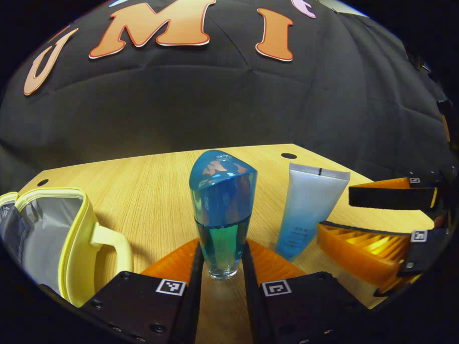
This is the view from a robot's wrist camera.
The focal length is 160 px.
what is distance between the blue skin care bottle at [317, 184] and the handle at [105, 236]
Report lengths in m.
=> ~0.226 m
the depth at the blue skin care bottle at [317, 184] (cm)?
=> ~10.8 cm
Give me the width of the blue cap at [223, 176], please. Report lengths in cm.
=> ~3.6 cm
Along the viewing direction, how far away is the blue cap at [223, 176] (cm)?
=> ~7.8 cm
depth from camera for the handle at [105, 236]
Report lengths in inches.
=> ~5.4 in
